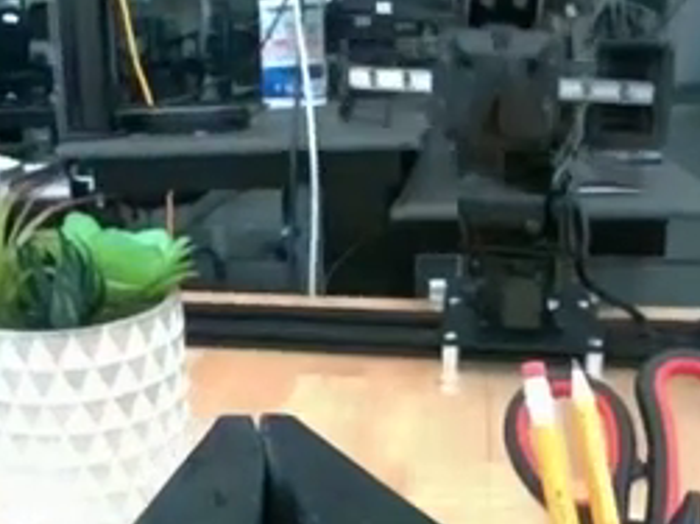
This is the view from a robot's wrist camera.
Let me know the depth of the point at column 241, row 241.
1215 mm
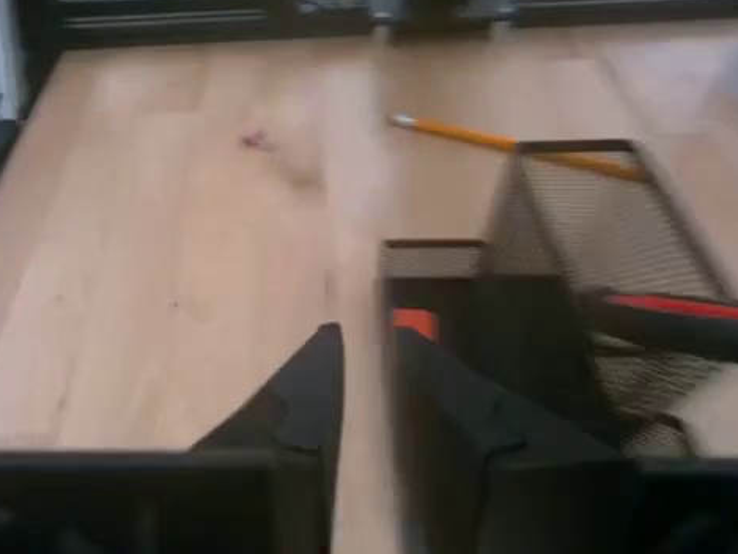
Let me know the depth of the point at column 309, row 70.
433 mm
